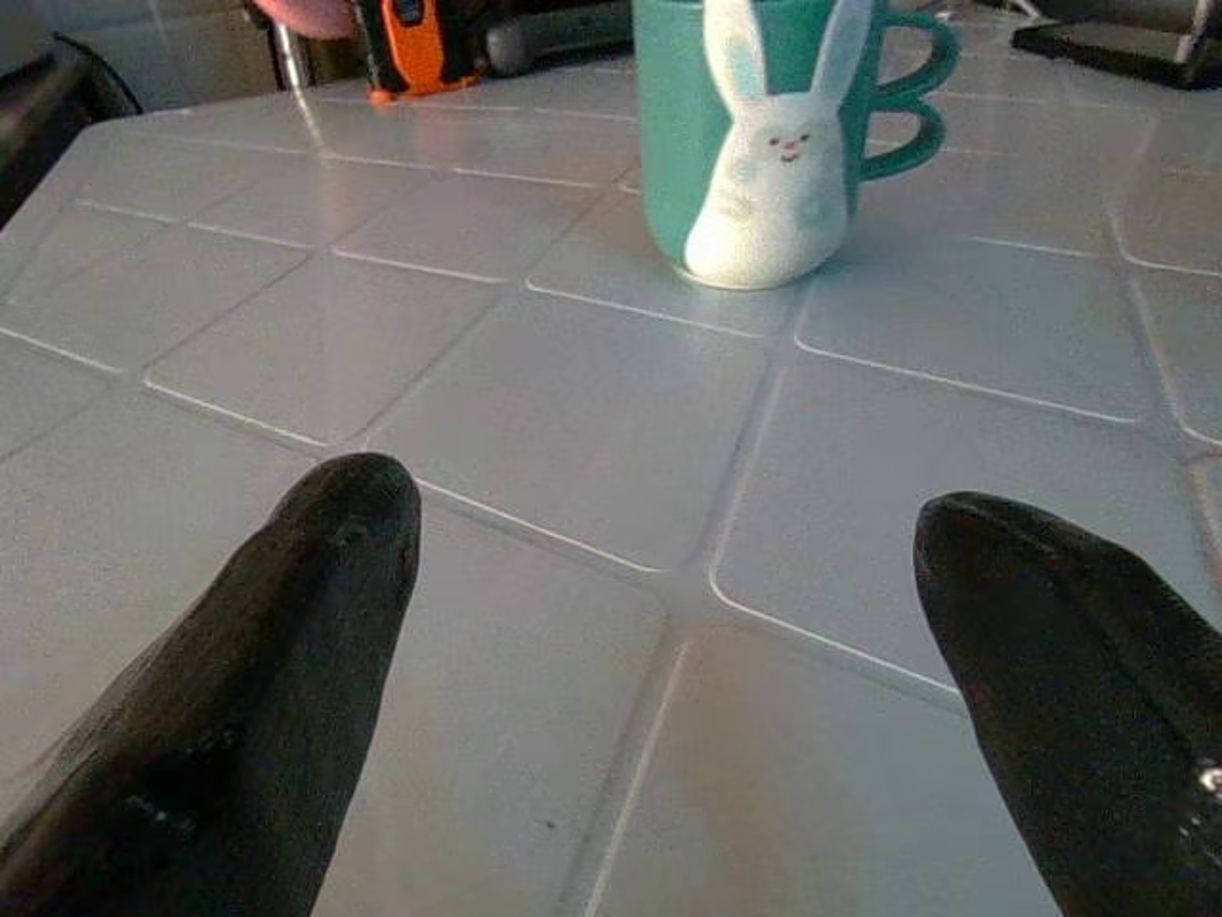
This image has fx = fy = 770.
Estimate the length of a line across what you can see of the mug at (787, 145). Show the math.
Real size ~ 10.5 cm
Endpoints: (642, 145), (940, 145)
Size in pixels = 940 - 642 = 298 px
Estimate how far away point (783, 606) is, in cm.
16.4
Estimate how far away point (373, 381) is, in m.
0.246
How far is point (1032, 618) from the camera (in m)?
0.078
